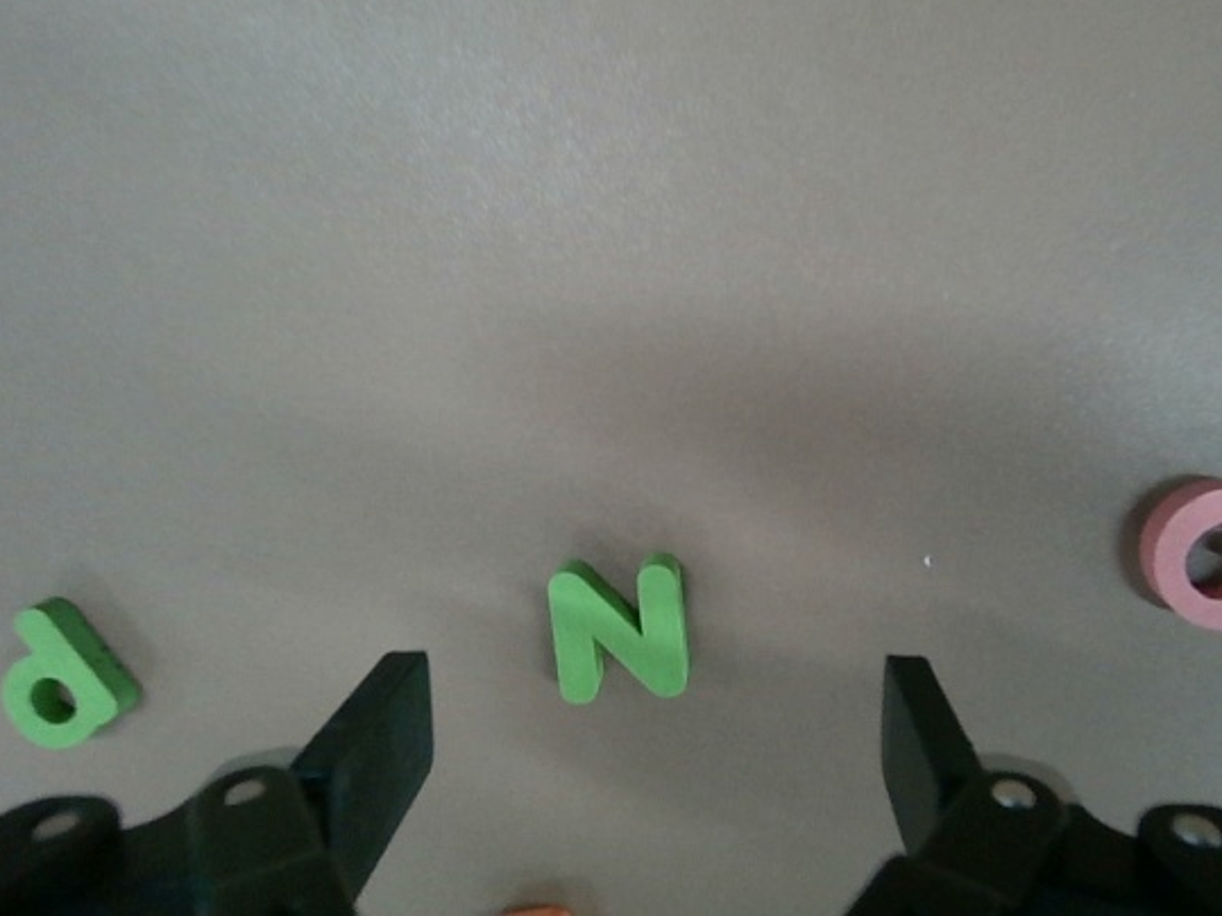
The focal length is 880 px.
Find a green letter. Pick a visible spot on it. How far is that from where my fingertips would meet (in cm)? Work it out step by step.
Where the fingertips would meet: at (654, 713), depth: about 16.4 cm
Green letter: at (595, 620), depth: about 19.9 cm
Ahead = object depth - fingertip depth = 19.9 - 16.4 = 3.5 cm
Right of the fingertips: about -1.6 cm
Down from the fingertips: about -0.8 cm
Straight-line distance = sqrt(ahead^2 + right^2 + down^2) = sqrt(3.5^2 + (-1.6)^2 + (-0.8)^2) = 3.9 cm
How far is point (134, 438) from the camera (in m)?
0.204
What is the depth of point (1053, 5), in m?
0.188
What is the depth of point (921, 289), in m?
0.196
